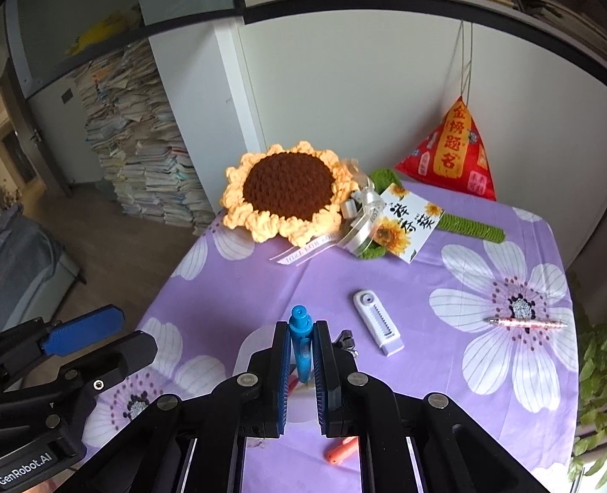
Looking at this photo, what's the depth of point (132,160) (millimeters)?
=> 1049
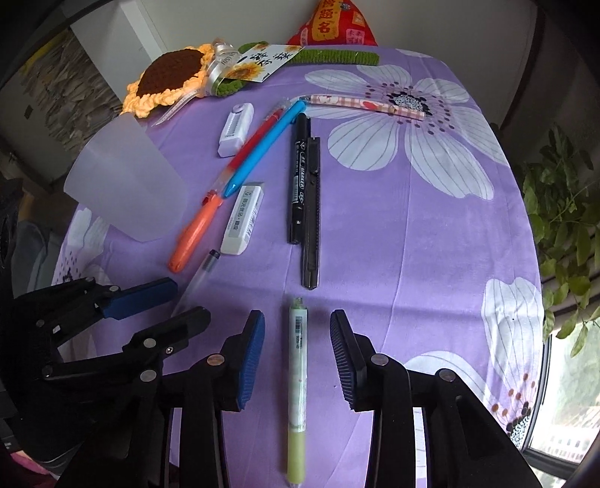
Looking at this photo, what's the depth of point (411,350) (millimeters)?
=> 118
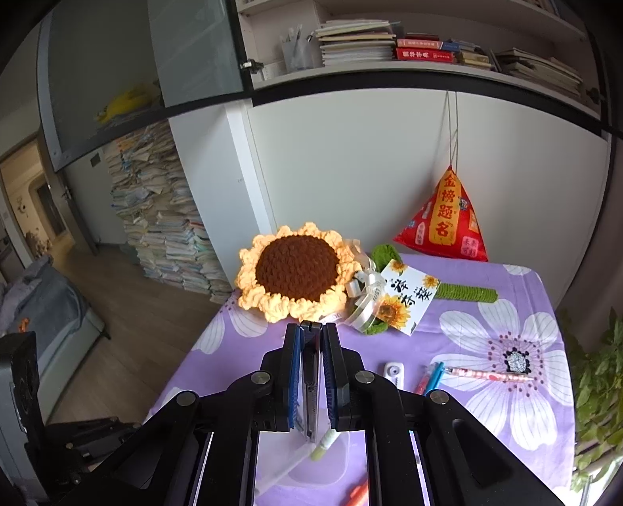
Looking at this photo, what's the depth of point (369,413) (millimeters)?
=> 61
